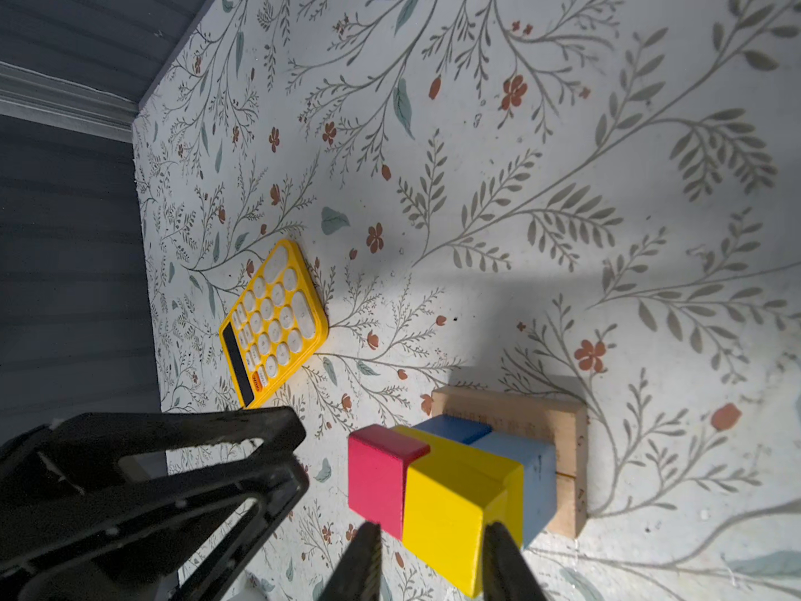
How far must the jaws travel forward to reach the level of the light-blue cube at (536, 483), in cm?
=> 3.9 cm
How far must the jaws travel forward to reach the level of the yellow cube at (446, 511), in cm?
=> 1.7 cm
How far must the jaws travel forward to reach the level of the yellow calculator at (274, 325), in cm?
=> 20.7 cm
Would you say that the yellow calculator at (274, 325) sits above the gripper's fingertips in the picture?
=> yes
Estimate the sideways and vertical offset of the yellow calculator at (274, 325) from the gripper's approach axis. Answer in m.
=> left: 0.122 m, then down: 0.045 m
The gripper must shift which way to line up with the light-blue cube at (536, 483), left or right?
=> right
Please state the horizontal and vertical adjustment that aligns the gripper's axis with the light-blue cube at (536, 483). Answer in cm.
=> right: 4.0 cm, then down: 2.4 cm
